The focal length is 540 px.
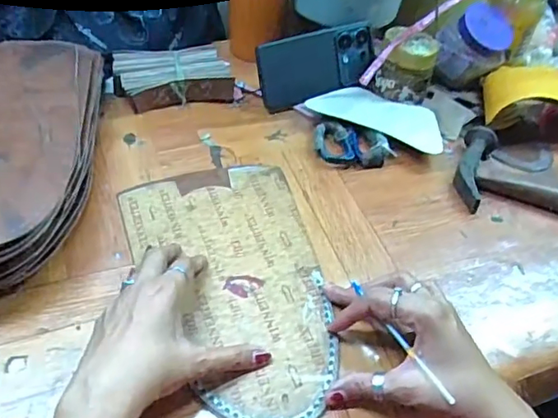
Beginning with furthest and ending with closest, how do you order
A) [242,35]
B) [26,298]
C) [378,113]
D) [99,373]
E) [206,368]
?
[242,35]
[378,113]
[26,298]
[206,368]
[99,373]

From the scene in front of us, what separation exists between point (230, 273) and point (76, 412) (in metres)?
0.186

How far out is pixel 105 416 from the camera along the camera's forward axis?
12.43 inches

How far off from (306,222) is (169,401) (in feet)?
0.692

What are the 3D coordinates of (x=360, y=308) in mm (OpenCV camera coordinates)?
(62, 76, 409)

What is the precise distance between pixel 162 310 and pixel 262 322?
3.76 inches

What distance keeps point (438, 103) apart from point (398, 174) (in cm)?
15.3

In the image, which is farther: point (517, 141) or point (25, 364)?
point (517, 141)

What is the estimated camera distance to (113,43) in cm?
69.6

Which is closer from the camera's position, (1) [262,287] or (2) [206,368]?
(2) [206,368]

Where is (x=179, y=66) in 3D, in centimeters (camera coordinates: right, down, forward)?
(-12.1, -17.3, 65.1)

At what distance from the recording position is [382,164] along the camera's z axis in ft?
1.918

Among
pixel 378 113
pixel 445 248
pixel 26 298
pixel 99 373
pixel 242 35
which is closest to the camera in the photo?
pixel 99 373

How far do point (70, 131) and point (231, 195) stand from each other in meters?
0.164

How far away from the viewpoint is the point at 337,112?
0.639m

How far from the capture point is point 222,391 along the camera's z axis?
39.5 centimetres

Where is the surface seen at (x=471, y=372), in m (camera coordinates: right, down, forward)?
(0.135, 0.115, 0.377)

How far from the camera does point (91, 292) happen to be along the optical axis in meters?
0.456

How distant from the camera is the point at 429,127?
0.629 m

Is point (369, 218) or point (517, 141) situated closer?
point (369, 218)

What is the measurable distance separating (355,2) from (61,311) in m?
0.486

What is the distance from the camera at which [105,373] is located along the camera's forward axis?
33.3cm

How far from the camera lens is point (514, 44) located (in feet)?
2.301
